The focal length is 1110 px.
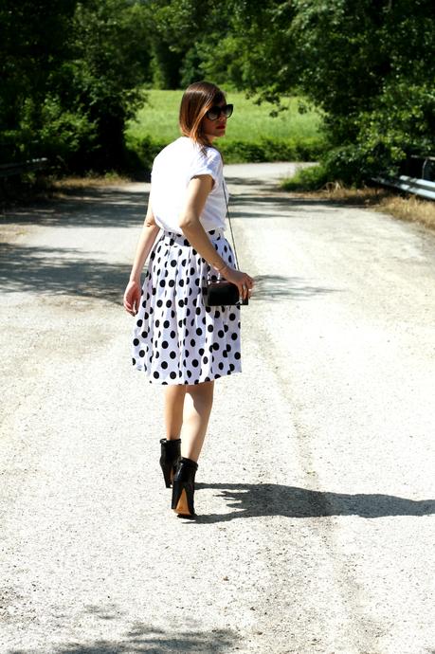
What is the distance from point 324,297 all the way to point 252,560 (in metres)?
6.82

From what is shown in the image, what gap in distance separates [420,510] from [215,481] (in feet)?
3.28

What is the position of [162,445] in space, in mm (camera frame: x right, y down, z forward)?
(-252, 541, 5070)

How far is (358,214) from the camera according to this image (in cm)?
2142

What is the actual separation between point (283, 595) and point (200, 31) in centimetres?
2977

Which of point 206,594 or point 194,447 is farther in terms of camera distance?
point 194,447

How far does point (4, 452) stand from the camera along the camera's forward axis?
5707 millimetres

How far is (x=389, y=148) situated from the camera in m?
23.9

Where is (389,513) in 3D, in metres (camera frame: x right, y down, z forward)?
(0.75, 0.81, 4.83)

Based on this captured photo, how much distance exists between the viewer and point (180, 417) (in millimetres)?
5062

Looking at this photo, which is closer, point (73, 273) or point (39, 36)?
point (73, 273)

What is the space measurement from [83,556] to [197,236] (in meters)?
1.38

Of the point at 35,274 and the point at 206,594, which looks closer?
the point at 206,594

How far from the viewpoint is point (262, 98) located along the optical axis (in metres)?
31.5

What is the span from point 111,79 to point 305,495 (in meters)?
31.9

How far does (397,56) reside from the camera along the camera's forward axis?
83.9 ft

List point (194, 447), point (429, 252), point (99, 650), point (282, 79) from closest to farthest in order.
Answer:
point (99, 650) < point (194, 447) < point (429, 252) < point (282, 79)

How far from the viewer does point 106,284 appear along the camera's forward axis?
37.9ft

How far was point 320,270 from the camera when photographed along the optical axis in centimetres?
1294

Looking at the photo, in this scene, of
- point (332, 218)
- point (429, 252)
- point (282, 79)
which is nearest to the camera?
point (429, 252)

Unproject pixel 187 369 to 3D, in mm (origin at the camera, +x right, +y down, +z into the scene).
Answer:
(-131, 182, 4770)

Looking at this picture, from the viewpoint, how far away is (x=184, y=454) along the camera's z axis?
4844 mm

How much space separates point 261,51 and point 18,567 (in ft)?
89.4
